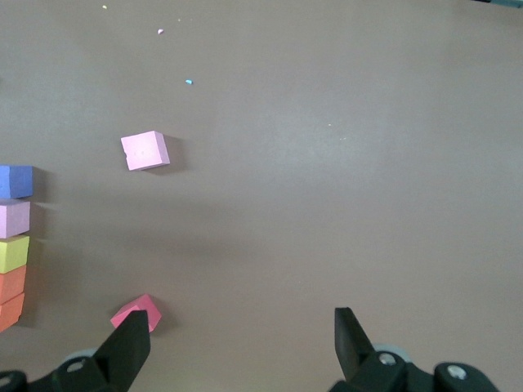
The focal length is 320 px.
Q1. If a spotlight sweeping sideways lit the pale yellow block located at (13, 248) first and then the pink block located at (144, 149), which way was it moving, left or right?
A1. Right

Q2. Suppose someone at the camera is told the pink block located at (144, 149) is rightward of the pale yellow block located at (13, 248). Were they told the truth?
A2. Yes

